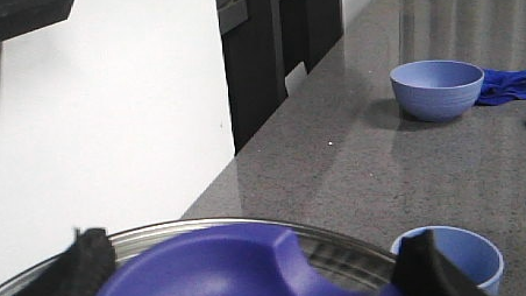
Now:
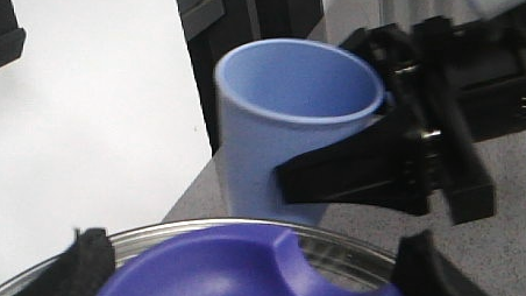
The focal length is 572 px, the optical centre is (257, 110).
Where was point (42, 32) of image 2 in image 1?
[85, 0]
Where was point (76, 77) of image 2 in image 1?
[113, 53]
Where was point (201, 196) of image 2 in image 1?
[223, 195]
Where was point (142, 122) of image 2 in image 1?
[172, 110]
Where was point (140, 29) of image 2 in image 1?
[178, 14]
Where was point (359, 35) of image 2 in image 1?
moved
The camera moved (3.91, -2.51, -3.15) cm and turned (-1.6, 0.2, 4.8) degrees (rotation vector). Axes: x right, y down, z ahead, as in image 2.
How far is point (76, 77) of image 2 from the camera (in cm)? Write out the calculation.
Same point in image 1: (113, 53)
Lens distortion: small
Corrected for the turn = (113, 53) rotated by (1.6, -0.2, -4.8) degrees = (106, 49)
Disparity in x = 106 - 76 = 30 px
Pixels from centre = 106 - 257 = -151 px
Depth = (focal length * move right - pixels from centre * move ahead) / disparity = (572 * 3.91 - (-151) * (-3.15)) / 30 = (2236.52 - 475.65) / 30 = 1760.87 / 30 = 58.7 cm
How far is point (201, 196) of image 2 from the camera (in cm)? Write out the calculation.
Same point in image 1: (223, 195)
Lens distortion: small
Corrected for the turn = (223, 195) rotated by (1.6, -0.2, -4.8) degrees = (228, 181)
Disparity in x = 228 - 201 = 27 px
Pixels from centre = 228 - 257 = -29 px
Depth = (focal length * move right - pixels from centre * move ahead) / disparity = (572 * 3.91 - (-29) * (-3.15)) / 27 = (2236.52 - 91.35) / 27 = 2145.17 / 27 = 79.5 cm
